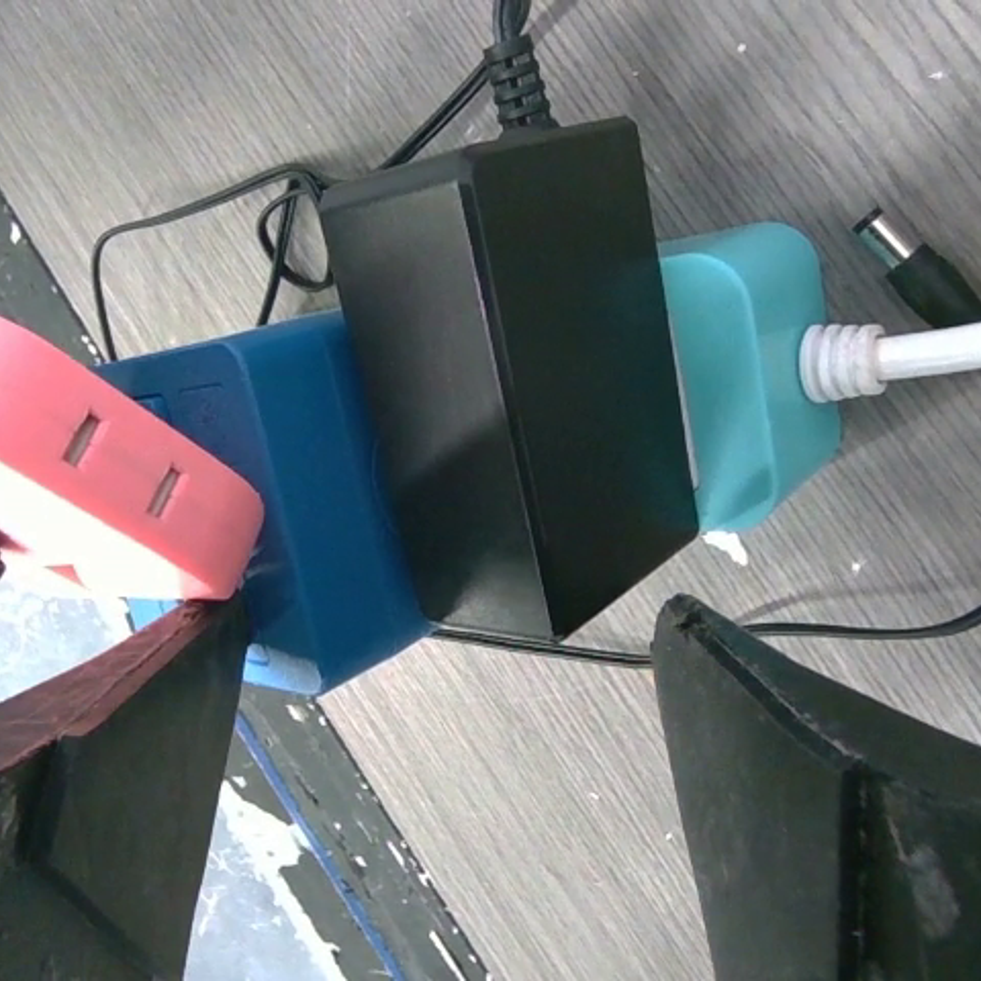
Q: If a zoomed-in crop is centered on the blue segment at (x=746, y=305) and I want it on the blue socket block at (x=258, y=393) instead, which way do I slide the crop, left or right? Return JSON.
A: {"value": "left"}
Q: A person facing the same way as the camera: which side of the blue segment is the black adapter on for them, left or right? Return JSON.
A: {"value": "left"}
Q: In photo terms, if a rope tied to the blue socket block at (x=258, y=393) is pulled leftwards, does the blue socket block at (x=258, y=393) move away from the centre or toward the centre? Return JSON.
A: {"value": "away from the centre"}
